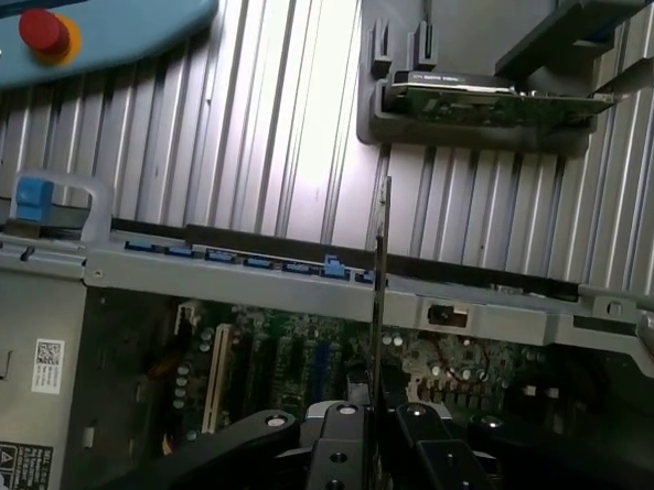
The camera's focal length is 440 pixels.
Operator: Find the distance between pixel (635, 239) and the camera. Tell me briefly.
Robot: Its depth is about 38.4cm.
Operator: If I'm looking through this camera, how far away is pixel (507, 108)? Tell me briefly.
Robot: I'd say 32.2cm.
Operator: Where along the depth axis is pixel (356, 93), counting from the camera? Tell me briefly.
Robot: It's about 37.7cm away.
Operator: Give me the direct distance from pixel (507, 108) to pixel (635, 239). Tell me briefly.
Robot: About 18.6cm.
